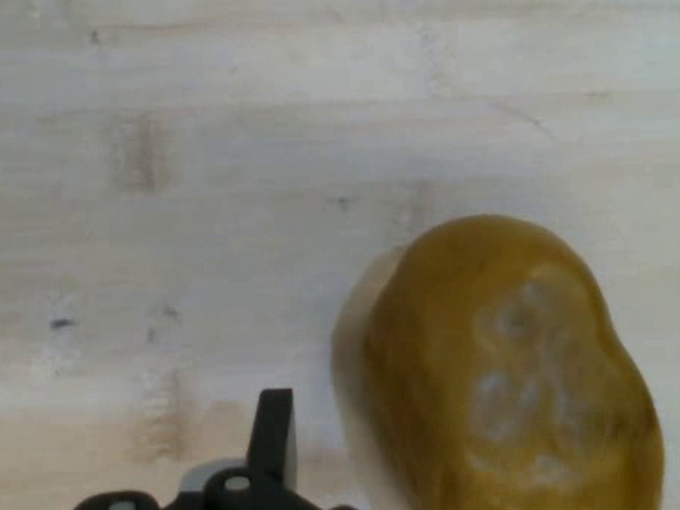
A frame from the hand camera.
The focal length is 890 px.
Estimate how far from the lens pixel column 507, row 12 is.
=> 271 millimeters
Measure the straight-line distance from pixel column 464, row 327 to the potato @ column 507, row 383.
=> 15 millimeters
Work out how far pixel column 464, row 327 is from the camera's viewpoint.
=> 199 millimeters
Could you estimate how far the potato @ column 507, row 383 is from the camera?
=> 197 millimeters
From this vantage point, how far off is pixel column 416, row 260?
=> 216 millimeters
